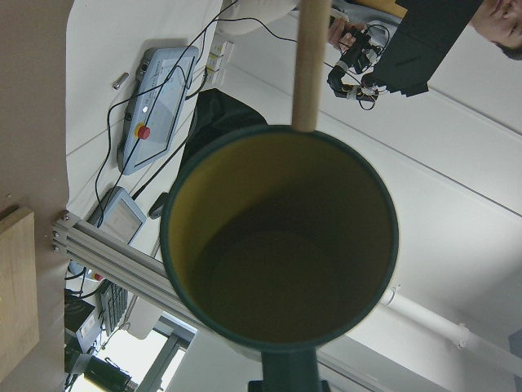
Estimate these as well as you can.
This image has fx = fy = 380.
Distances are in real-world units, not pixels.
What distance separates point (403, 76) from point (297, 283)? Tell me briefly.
approx 82.1 centimetres
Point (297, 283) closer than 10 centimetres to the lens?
Nope.
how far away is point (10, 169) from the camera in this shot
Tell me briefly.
The camera is 40.1 centimetres from point (10, 169).
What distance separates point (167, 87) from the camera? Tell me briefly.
Roughly 86.6 centimetres from the viewpoint.
